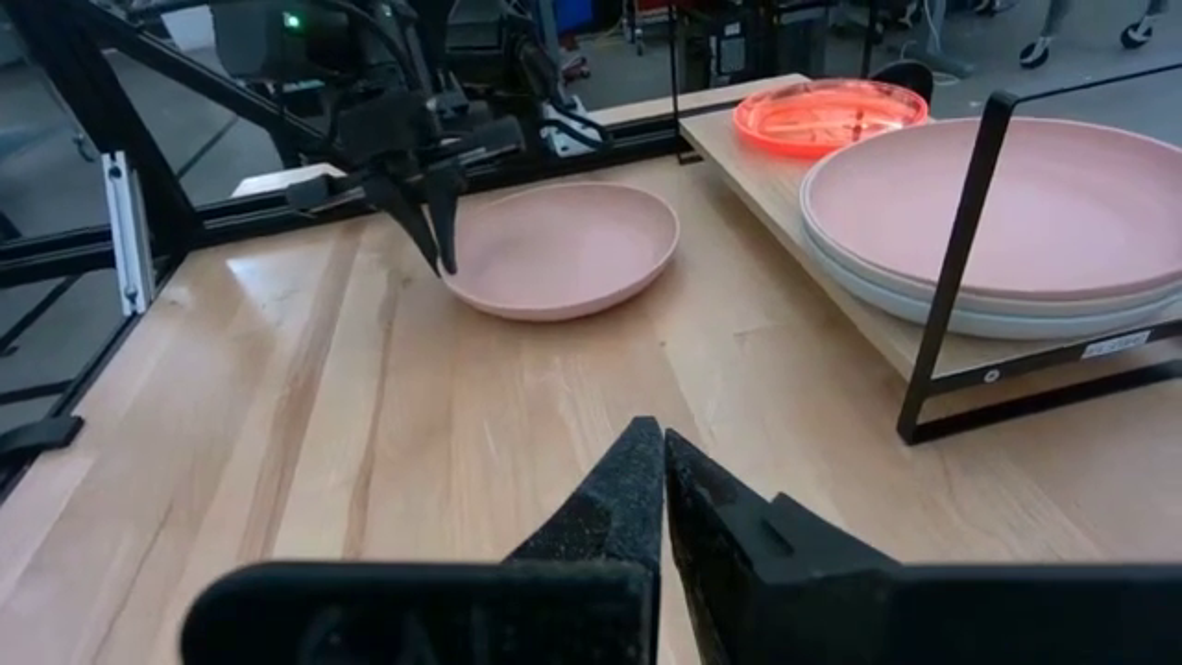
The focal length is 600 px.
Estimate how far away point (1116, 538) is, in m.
0.26
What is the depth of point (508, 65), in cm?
55.0
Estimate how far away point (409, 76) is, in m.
0.41
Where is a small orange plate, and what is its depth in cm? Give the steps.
Position in the image: (815, 117)
Edge pixels: (742, 135), (919, 96)
Size in pixels = √((919 - 742)² + (135 - 96)²) = 181 px
Real size ≈ 15.1 cm
Distance from the camera = focal length × real size / size in pixels = 600 × 15.1 / 181 = 50.1 cm
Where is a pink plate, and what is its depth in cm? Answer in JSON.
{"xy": [564, 248], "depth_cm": 50.5}
